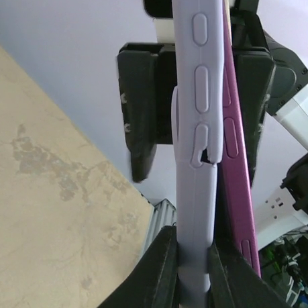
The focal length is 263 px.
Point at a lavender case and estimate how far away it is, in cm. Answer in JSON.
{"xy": [198, 120], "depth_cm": 6.8}
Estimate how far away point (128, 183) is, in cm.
71.0
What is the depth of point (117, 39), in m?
0.665
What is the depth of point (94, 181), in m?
0.588
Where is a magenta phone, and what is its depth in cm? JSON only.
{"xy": [237, 187], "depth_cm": 8.5}
